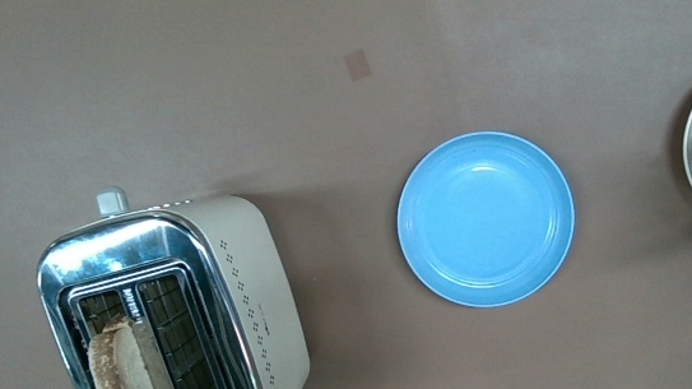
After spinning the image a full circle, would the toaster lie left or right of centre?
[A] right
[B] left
[B] left
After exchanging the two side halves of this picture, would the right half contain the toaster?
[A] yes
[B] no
[A] yes
